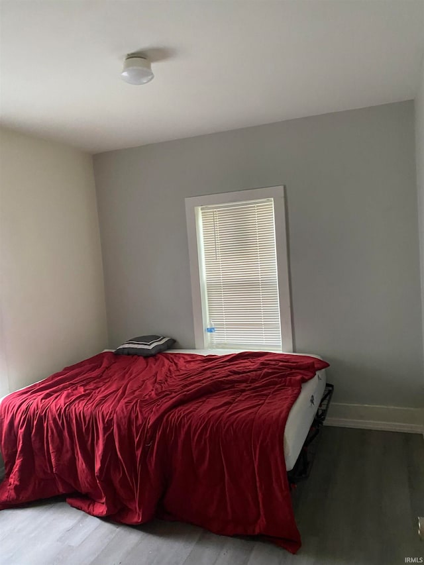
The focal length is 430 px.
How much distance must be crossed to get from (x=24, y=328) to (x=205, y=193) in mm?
1817

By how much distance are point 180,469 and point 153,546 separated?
1.29 ft

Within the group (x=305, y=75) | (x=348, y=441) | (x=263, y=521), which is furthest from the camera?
(x=348, y=441)

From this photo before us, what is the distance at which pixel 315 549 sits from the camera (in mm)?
2133

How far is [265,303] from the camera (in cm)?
367

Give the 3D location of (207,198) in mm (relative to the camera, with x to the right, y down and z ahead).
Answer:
(-43, -720, 3721)

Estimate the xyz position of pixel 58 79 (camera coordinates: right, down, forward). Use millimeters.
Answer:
(-846, -1122, 2398)

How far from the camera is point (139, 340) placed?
3879mm

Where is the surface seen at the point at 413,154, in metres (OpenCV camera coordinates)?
(1.44, -0.92, 3.12)

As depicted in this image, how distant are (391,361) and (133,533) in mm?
2154

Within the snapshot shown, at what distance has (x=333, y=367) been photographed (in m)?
3.46

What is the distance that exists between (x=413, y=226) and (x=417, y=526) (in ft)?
6.40

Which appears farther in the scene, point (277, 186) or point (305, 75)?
point (277, 186)

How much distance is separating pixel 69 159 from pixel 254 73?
6.64 ft

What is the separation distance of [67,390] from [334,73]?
8.66 ft

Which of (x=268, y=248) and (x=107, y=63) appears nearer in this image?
(x=107, y=63)

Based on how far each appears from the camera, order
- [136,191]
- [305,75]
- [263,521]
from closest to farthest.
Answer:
1. [263,521]
2. [305,75]
3. [136,191]

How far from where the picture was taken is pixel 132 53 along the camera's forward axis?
2.15 metres

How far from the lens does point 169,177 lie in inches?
152

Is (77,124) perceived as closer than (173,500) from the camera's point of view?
No

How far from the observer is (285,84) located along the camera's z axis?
8.80ft

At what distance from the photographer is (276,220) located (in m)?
3.51

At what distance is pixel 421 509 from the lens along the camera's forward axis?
2.37 metres
